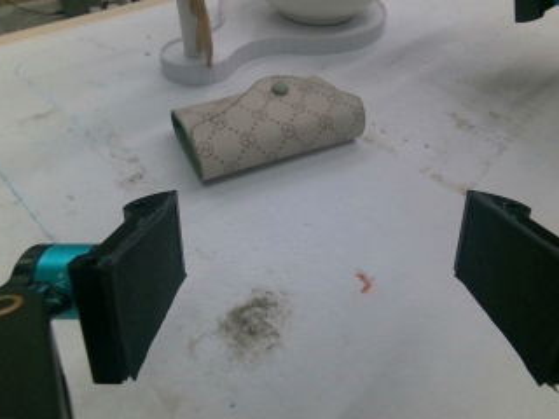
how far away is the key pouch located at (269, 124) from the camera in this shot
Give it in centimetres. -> 21 centimetres
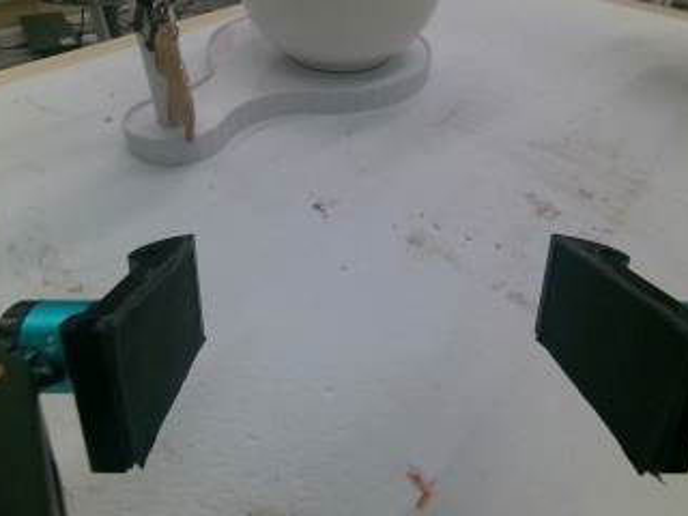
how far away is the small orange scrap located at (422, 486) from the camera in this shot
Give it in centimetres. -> 14 centimetres
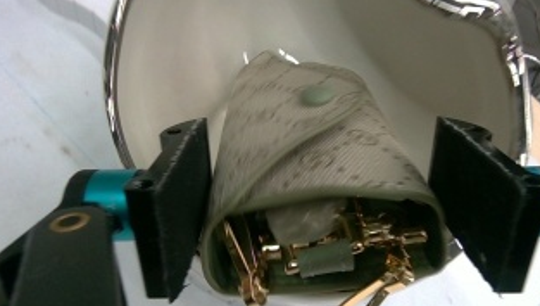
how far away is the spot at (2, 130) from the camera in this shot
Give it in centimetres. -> 17 centimetres
